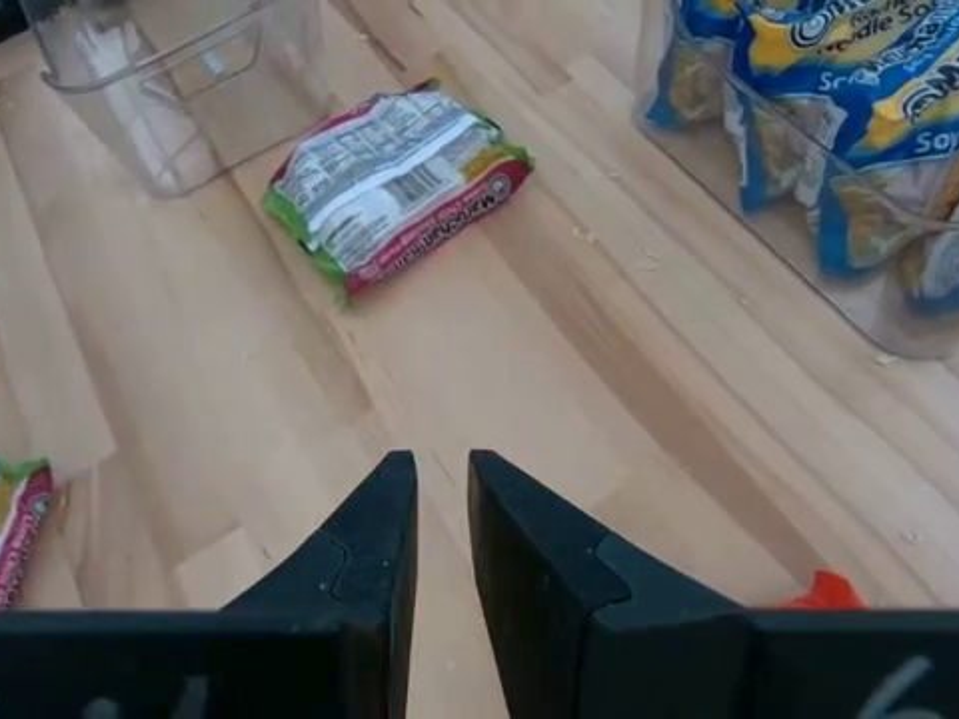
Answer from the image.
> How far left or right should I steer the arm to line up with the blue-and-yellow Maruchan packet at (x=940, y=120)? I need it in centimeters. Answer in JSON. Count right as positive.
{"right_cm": 24.7}
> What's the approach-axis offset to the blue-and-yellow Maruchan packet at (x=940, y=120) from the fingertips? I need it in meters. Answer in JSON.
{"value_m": 0.224}
